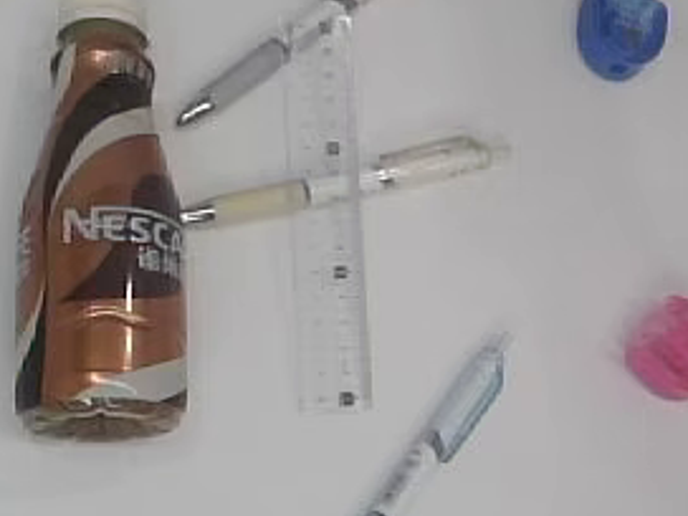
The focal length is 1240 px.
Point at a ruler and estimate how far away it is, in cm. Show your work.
Pixel: (330, 282)
Edges: (319, 9), (335, 411)
Apparent size = √((335 - 319)² + (411 - 9)²) = 402 px
Actual size ≈ 16.5 cm
Depth = focal length × actual size / apparent size = 1240 × 16.5 / 402 = 50.9 cm
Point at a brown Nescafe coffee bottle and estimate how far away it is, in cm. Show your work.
Pixel: (99, 226)
Edges: (24, 209), (178, 209)
Apparent size = 178 - 24 = 154 px
Actual size ≈ 5.2 cm
Depth = focal length × actual size / apparent size = 1240 × 5.2 / 154 = 41.9 cm
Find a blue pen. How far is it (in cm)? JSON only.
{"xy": [466, 403], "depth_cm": 48.3}
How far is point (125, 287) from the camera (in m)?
0.41
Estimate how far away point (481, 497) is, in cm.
48.2
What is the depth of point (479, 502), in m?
0.48
